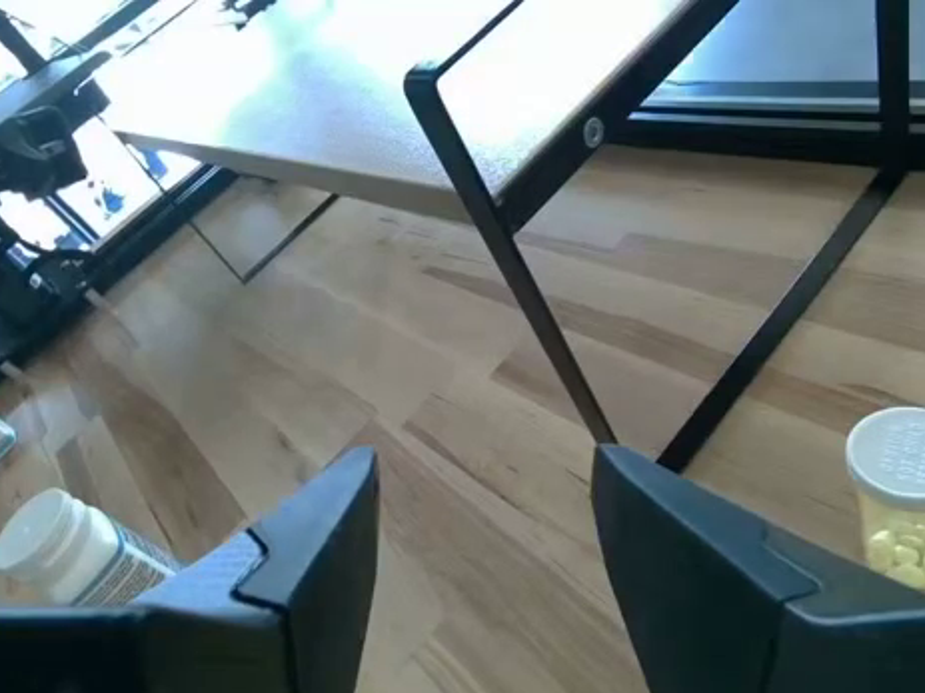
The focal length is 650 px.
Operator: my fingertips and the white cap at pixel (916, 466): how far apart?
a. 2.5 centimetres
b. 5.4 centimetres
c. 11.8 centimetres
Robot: c. 11.8 centimetres
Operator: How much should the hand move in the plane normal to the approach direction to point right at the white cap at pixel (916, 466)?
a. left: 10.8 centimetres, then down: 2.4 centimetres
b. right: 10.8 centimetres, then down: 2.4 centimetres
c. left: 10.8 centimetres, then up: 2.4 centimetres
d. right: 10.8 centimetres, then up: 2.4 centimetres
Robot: b. right: 10.8 centimetres, then down: 2.4 centimetres
